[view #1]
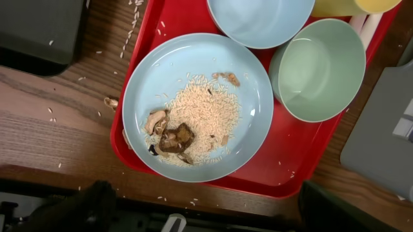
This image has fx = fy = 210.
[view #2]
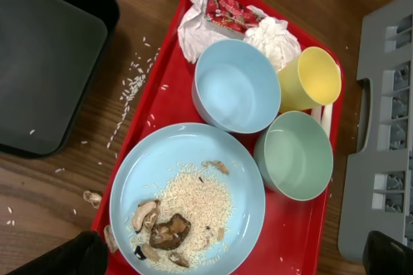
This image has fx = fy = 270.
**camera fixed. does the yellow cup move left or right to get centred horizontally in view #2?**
left

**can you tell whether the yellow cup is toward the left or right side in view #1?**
right

